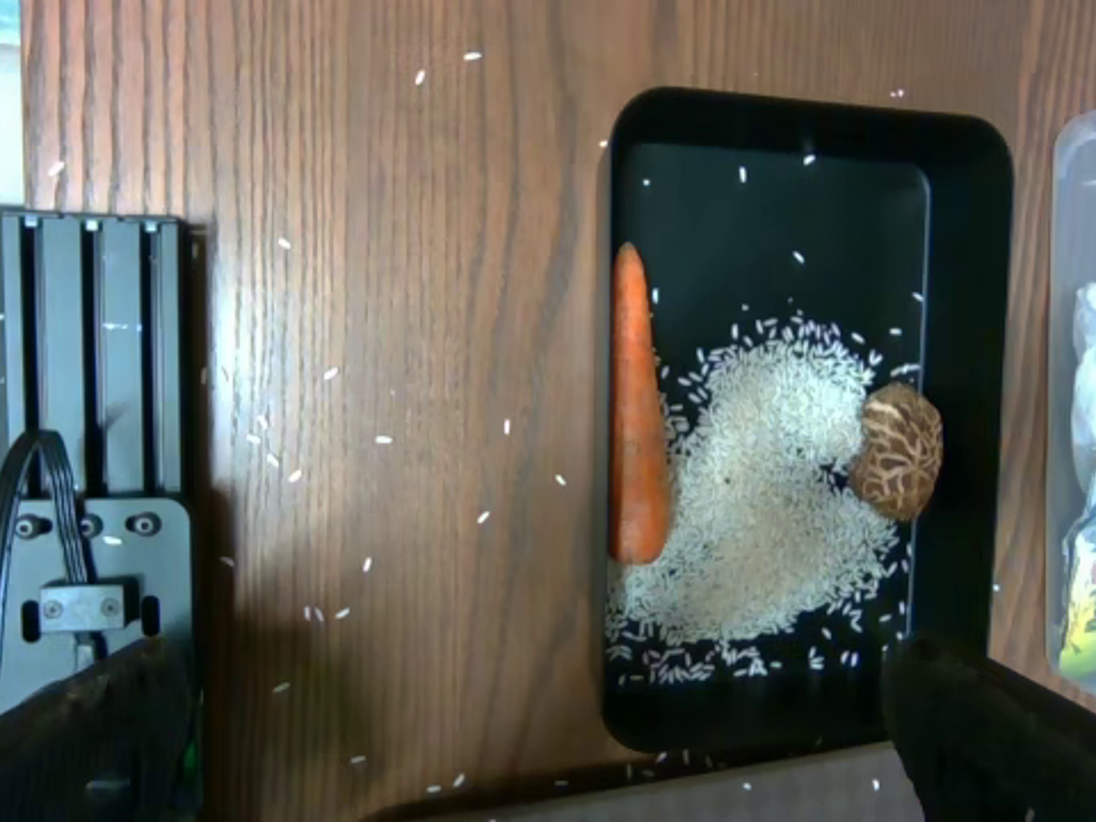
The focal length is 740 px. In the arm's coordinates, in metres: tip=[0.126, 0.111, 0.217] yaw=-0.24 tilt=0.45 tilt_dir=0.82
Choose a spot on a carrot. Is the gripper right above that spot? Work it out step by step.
Carrot: at (640, 457)
Spot straight below the gripper: (412, 454)
Gap right in the picture ≈ 0.092 m
Gap up in the picture ≈ 0.002 m
Picture right, in the arm's axes = (cos(yaw), sin(yaw)) = (cos(-0.24), sin(-0.24)) = (0.971, -0.238)
Picture up, in the arm's axes = (-sin(yaw), cos(yaw)) = (0.238, 0.971)
Move = gap right × picture right + gap up × picture up = 0.092 × (0.971, -0.238) + 0.002 × (0.238, 0.971) = (0.090, -0.020) m
Target = tip + move = (0.126, 0.111) + (0.090, -0.020) = (0.216, 0.091) m
Distance to move = √(0.090² + (-0.020)²) = 0.092 m
Lined up (within 0.02 m)? 0.092 ≥ 0.02, so no
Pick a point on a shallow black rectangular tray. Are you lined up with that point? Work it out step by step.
Shallow black rectangular tray: at (889, 213)
Spot straight below the gripper: (412, 454)
Gap right in the picture ≈ 0.222 m
Gap up in the picture ≈ 0.113 m
Picture right, in the arm's axes = (cos(yaw), sin(yaw)) = (cos(-0.24), sin(-0.24)) = (0.971, -0.238)
Picture up, in the arm's axes = (-sin(yaw), cos(yaw)) = (0.238, 0.971)
Move = gap right × picture right + gap up × picture up = 0.222 × (0.971, -0.238) + 0.113 × (0.238, 0.971) = (0.242, 0.057) m
Target = tip + move = (0.126, 0.111) + (0.242, 0.057) = (0.368, 0.168) m
Distance to move = √(0.242² + 0.057²) = 0.249 m
Lined up (within 0.02 m)? 0.249 ≥ 0.02, so no
